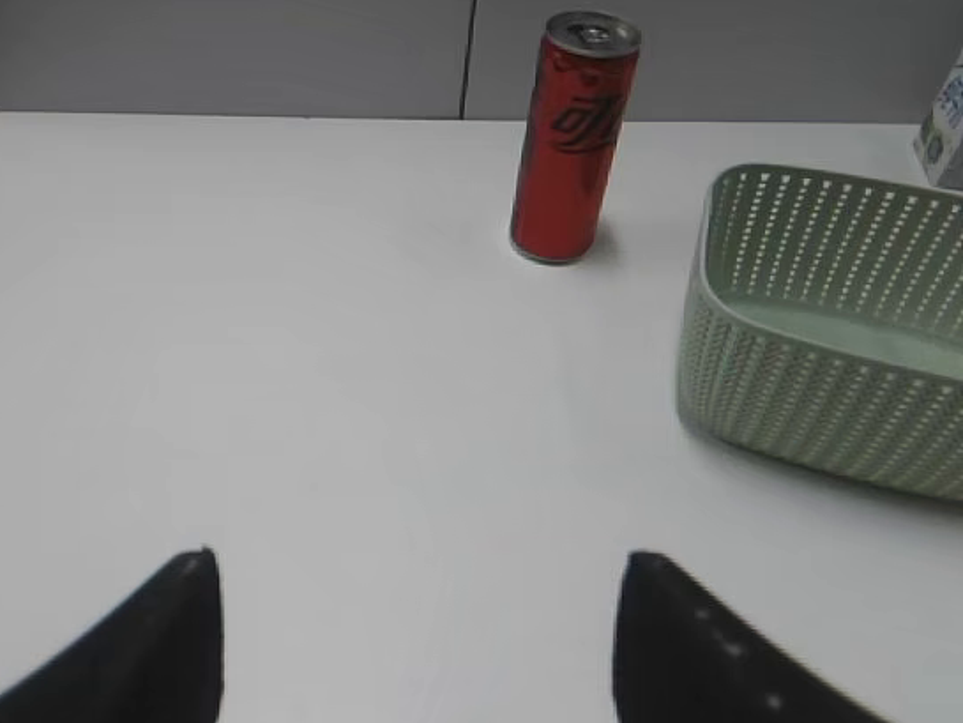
To grasp the basket at pixel <879, 380>, the jaws have to slide right.
The forward distance from the fingertips along the approach axis to the basket at pixel <879, 380> is 225 mm.
